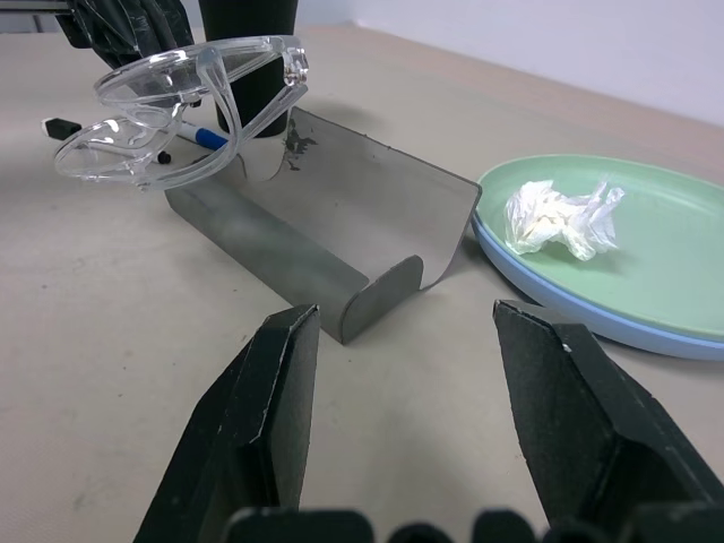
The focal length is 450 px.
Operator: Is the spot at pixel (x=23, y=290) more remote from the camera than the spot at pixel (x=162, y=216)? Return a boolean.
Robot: False
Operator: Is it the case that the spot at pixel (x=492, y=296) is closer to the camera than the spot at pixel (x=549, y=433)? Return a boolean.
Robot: False
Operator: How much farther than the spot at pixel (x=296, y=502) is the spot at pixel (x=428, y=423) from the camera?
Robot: Approximately 6.4 cm
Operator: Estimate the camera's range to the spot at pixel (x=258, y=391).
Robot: Approximately 6.6 cm
